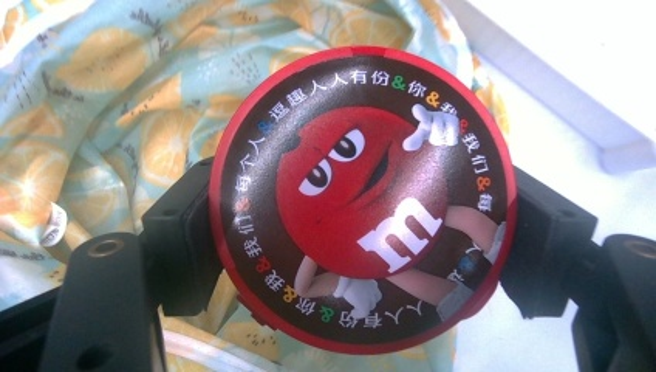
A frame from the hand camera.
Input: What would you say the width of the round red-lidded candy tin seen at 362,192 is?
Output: About 7 cm.
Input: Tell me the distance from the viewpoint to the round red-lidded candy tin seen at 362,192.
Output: About 8 cm.
